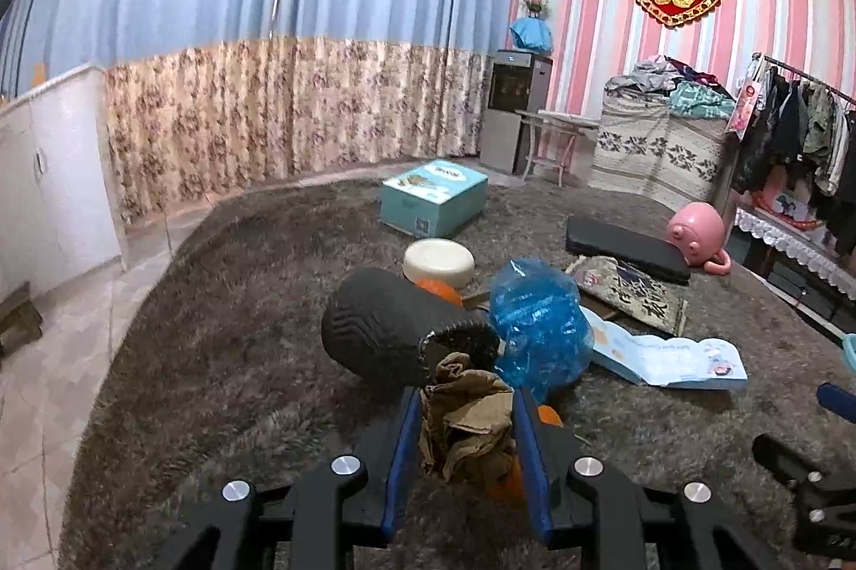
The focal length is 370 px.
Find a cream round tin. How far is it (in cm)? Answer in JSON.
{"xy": [439, 263], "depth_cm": 29.6}
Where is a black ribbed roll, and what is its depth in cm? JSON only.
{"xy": [386, 334], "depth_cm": 15.7}
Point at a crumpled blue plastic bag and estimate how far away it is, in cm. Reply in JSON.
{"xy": [541, 328], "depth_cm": 19.0}
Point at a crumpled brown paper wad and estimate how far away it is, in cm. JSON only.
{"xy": [466, 426], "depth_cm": 11.6}
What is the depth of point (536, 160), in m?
2.611
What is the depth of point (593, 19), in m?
2.015
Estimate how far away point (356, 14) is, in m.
1.710
